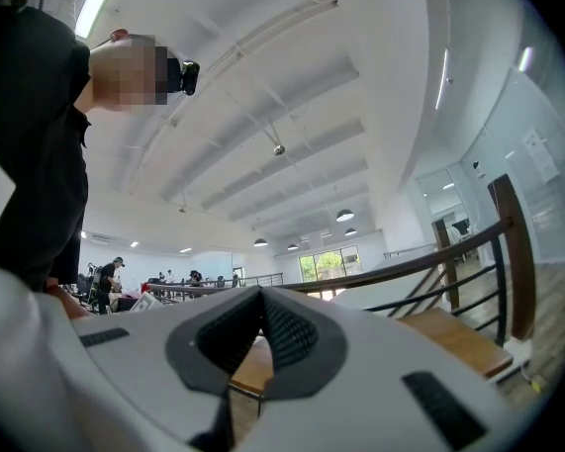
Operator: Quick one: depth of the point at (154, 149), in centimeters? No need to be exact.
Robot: Looks like 197 cm.
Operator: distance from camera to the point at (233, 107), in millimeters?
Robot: The point at (233, 107) sits about 1977 mm away.
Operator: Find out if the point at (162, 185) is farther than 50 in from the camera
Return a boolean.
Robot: true
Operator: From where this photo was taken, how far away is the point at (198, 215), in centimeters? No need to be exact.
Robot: I'd say 482 cm.
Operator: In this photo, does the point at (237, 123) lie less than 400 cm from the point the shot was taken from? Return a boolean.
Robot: true
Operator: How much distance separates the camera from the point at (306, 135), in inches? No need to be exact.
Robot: Maybe 116 in.
